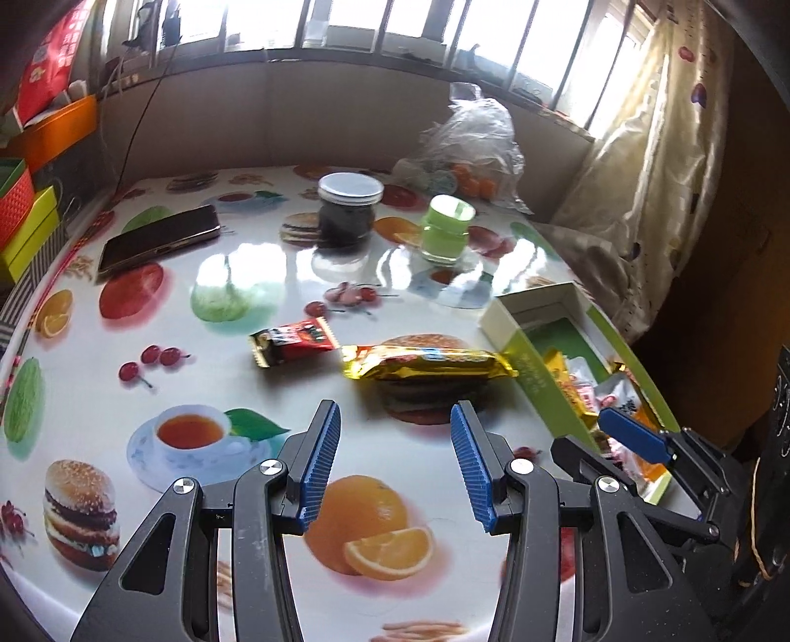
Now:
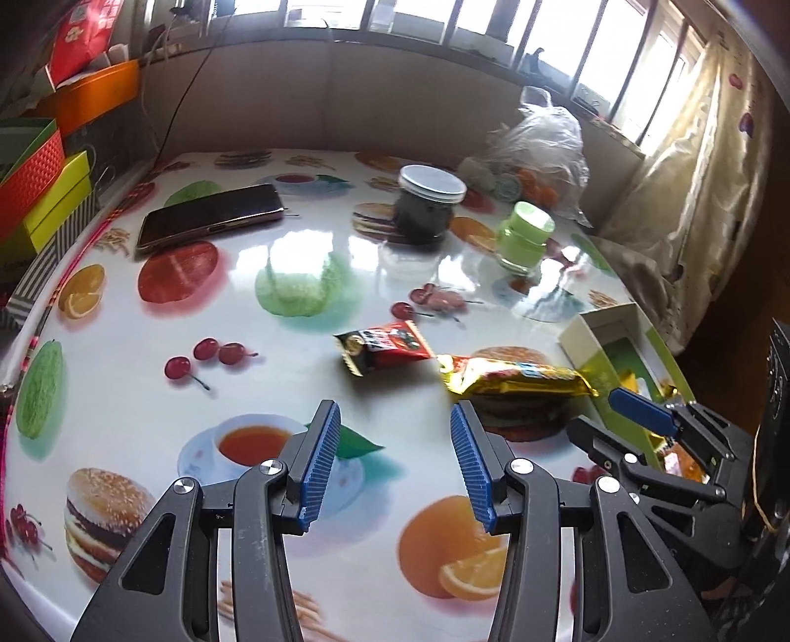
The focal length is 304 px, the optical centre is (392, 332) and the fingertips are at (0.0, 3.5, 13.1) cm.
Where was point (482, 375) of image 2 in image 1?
[380, 361]
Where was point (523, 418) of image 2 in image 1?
[431, 401]
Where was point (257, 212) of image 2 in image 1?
[197, 232]
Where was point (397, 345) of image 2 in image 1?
[302, 339]
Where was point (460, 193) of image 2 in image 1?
[376, 194]
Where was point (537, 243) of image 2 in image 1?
[457, 233]
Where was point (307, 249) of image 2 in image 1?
[237, 262]
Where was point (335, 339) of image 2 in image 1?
[250, 338]
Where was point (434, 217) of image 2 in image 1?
[353, 220]
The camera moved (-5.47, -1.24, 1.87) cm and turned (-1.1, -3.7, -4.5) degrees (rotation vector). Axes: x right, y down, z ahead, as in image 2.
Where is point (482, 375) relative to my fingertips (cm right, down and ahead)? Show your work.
Match in image 1: (380, 361)
Lens distortion: small
With the camera's turn undone = (380, 361) rotated by (1.1, 3.7, 4.5) degrees = (398, 355)
Disparity in x = 398 - 482 = -84 px
Pixels from centre = 398 - 392 = 6 px
Depth = (focal length × move right - pixels from centre × move ahead) / disparity = (304 × (-5.47) - 6 × 1.87) / (-84) = (-1662.88 - 11.22) / (-84) = -1674.1 / (-84) = 19.9 cm
Right of the camera ≈ 6.1 cm
Down from the camera ≈ 2.9 cm
From the fingertips = (right, down, depth) - fingertips = (6.1, 2.9, 19.9) - (0.0, 3.5, 13.1) = (6.1, -0.6, 6.8) cm
Is that point where the fingertips would close? no
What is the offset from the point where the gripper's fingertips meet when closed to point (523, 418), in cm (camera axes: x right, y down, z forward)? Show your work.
Match in image 1: (431, 401)
Lens distortion: too large to triangulate
Depth ≈ 20.0 cm
Right of the camera ≈ 9.5 cm
Down from the camera ≈ 6.2 cm
From the fingertips = (right, down, depth) - fingertips = (9.5, 6.2, 20.0) - (0.0, 3.5, 13.1) = (9.5, 2.7, 6.9) cm
Is that point where the fingertips would close? no
